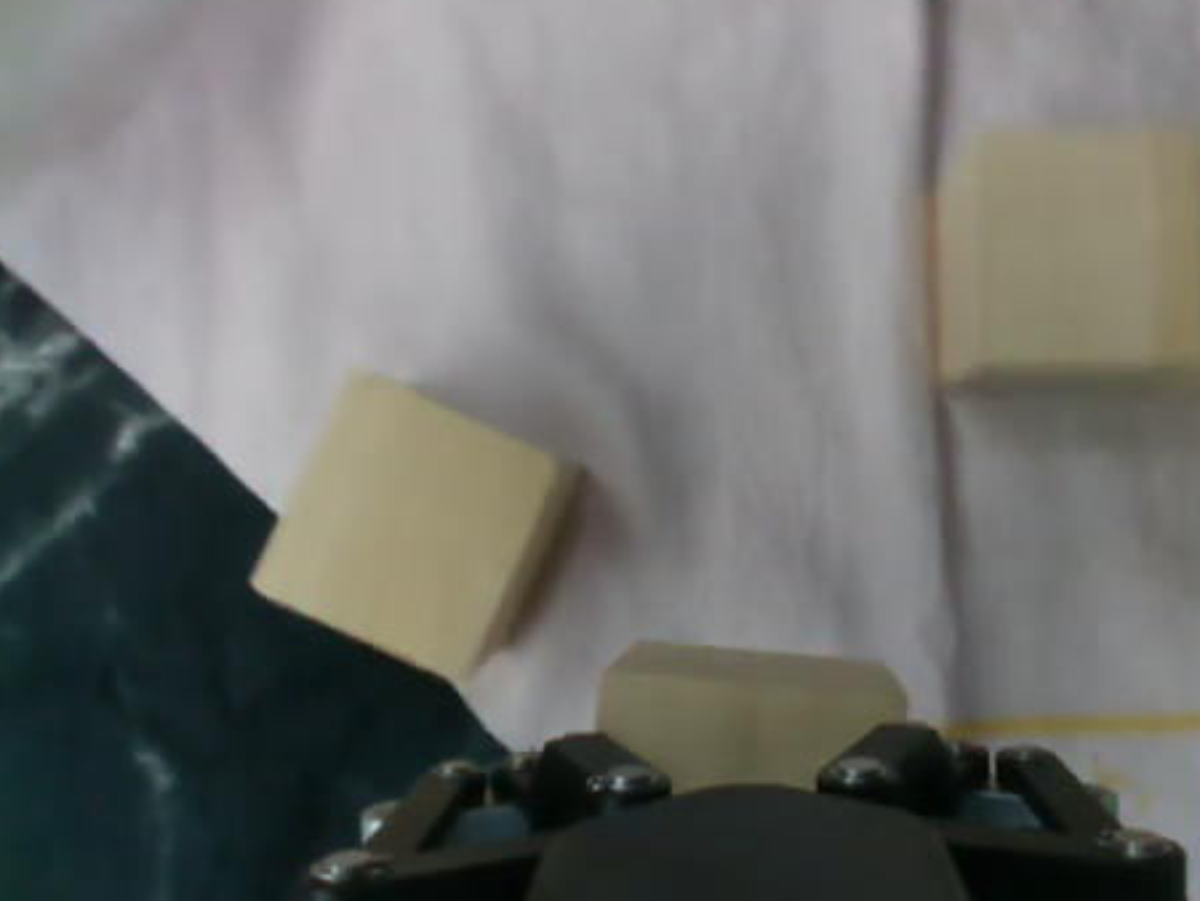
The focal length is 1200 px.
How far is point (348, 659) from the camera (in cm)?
35.8
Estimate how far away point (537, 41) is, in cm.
36.9
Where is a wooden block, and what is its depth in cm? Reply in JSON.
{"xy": [417, 526], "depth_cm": 30.4}
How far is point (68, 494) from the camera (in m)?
0.36
